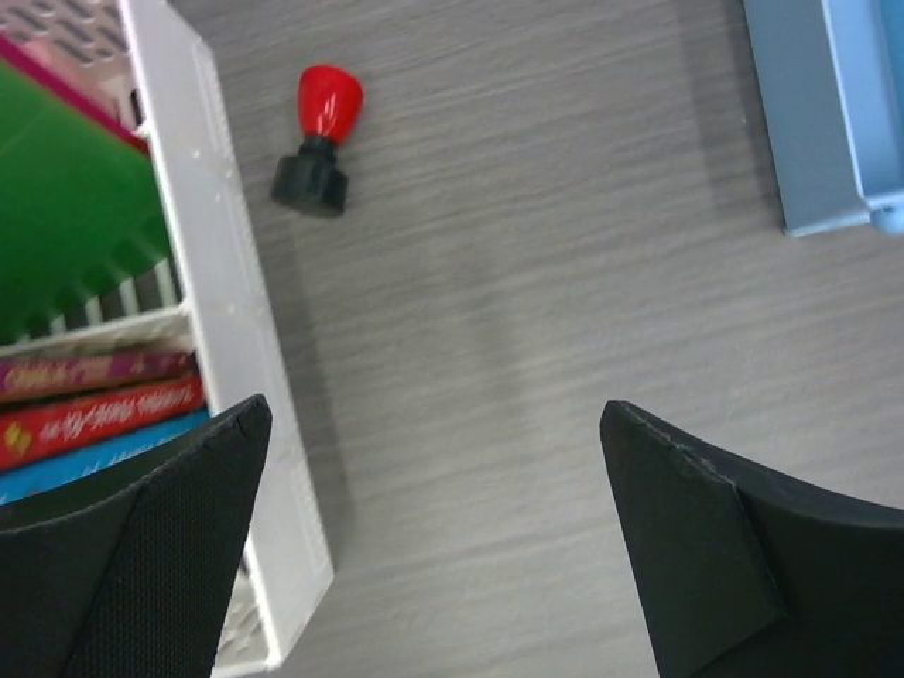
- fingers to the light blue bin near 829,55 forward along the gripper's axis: 7.1 in
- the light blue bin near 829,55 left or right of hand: right
